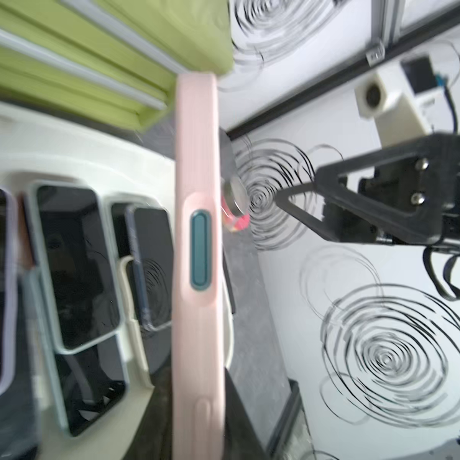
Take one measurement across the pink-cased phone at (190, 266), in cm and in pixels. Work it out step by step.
Real size ~ 1.2 cm
Opposite edges: (174, 266), (221, 266)
Size in the image = 221 - 174 = 47 px
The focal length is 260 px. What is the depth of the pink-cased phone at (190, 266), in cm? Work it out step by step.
Depth = focal length * real size / size in the image = 260 * 1.2 / 47 = 6.6 cm
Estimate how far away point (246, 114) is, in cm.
75.2
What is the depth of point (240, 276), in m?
0.608
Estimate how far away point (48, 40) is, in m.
0.230
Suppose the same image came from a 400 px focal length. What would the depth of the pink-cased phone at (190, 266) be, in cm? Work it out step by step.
Depth = focal length * real size / size in the image = 400 * 1.2 / 47 = 10.2 cm
